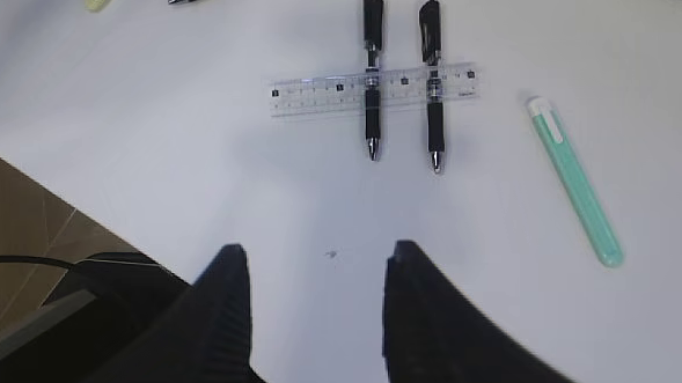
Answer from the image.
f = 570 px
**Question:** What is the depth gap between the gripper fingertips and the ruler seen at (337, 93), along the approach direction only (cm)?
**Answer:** I'd say 31.6 cm.

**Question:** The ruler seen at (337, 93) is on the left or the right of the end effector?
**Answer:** The ruler seen at (337, 93)? right.

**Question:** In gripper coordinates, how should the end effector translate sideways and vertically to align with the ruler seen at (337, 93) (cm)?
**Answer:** It's 2.5 cm right and 7.6 cm down.

